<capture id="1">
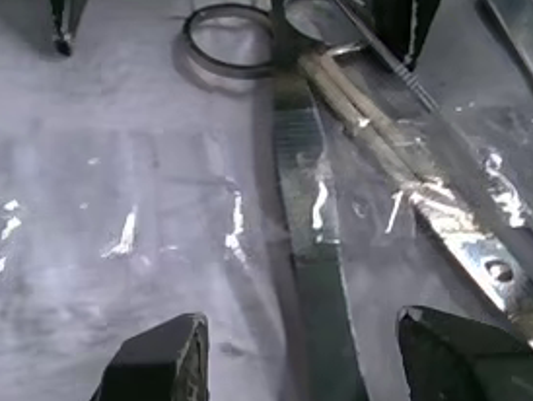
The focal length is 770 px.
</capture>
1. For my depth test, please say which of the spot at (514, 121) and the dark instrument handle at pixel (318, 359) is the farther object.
That would be the spot at (514, 121).
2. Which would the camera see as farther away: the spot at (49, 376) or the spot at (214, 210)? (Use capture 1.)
I think the spot at (214, 210).
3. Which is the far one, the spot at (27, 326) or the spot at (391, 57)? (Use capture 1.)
The spot at (391, 57) sits farther back.
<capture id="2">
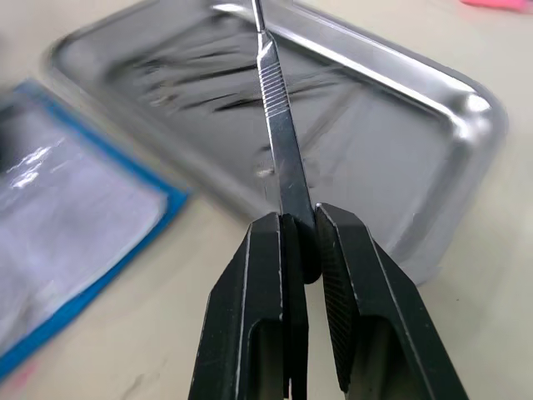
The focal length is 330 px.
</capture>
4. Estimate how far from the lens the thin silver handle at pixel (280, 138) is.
I'd say 4.6 inches.
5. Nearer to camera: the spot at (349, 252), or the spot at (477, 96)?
The spot at (349, 252), it seems.
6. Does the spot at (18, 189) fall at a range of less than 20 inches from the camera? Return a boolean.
True
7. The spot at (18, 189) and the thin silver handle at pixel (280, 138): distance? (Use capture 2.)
The distance is about 7.3 inches.
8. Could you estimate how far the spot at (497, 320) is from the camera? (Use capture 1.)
It's about 5.0 inches away.
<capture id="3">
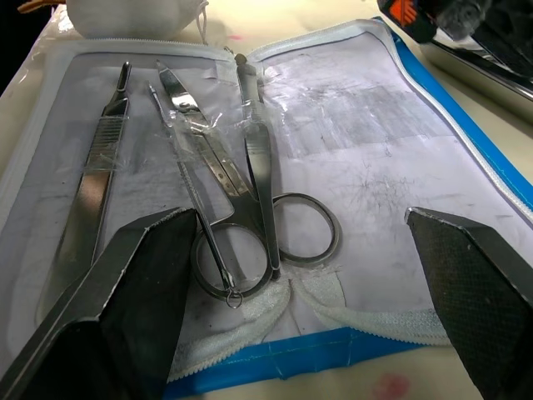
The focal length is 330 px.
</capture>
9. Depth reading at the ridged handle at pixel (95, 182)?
4.2 inches or so.
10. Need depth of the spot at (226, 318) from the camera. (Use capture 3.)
I'd estimate 3.3 inches.
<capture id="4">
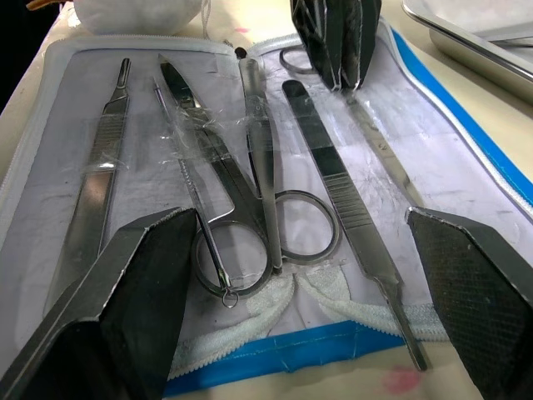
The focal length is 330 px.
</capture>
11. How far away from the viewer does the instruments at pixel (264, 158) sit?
4.6 inches, roughly.
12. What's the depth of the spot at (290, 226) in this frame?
Maybe 4.1 inches.
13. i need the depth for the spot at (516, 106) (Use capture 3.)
Looks like 5.7 inches.
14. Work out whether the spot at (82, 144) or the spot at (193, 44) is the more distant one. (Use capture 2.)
The spot at (193, 44) is the farther one.
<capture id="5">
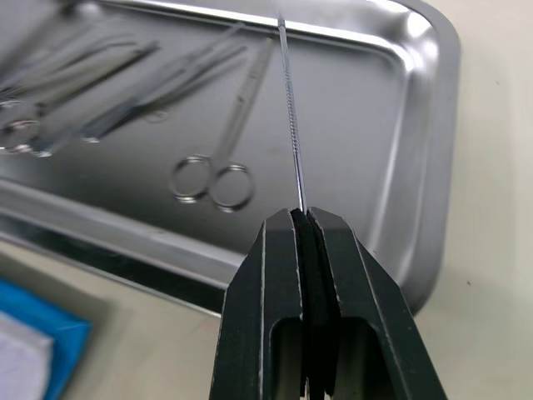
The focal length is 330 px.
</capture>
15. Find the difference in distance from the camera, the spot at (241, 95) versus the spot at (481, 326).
Depth difference is 2.9 inches.
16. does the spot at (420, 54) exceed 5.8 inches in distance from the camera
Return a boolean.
True
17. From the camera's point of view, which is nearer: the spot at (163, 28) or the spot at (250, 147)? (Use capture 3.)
It's the spot at (250, 147).
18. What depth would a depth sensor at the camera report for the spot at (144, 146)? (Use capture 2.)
Roughly 9.2 inches from the viewpoint.
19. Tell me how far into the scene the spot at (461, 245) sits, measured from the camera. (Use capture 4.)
The depth is 3.0 inches.
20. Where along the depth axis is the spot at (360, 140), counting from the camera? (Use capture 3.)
About 4.9 inches.
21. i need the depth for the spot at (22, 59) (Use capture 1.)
About 6.7 inches.
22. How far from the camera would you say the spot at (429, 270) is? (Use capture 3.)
Looks like 3.4 inches.
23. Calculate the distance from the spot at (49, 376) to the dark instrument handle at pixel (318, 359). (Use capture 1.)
Best guess: 1.6 inches.
